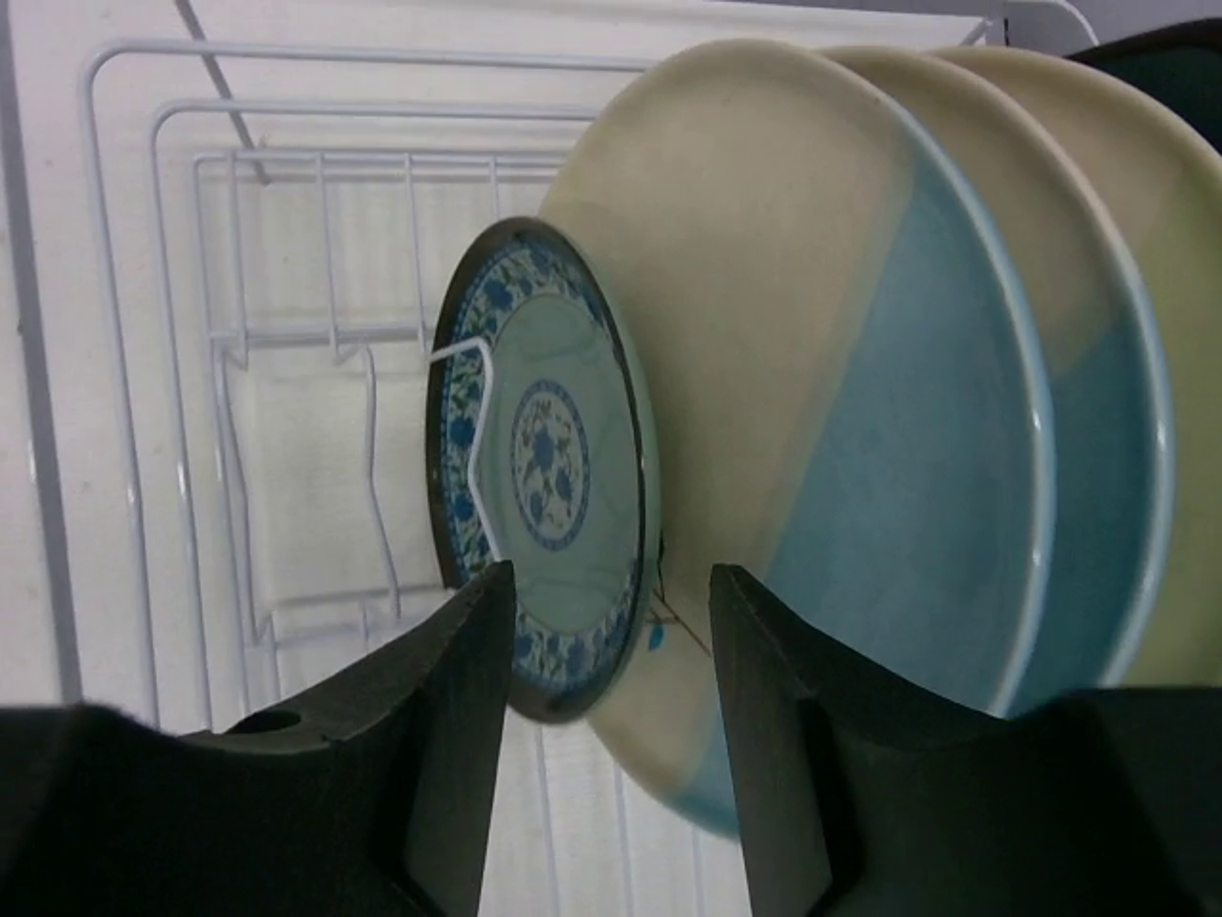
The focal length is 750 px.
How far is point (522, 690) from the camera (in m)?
0.236
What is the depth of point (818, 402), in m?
0.168
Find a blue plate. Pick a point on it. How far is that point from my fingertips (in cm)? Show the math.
Where the fingertips would meet: pixel (610, 581), depth ≈ 14.9 cm
Blue plate: pixel (566, 478), depth ≈ 22.7 cm
Forward = object depth − fingertip depth = 22.7 − 14.9 = 7.8 cm
Right of the fingertips ≈ -1.4 cm
Down from the fingertips ≈ -1.9 cm
Total distance = √(forward² + right² + down²) = √(7.8² + (-1.4)² + (-1.9)²) = 8.1 cm
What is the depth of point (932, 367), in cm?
14.3
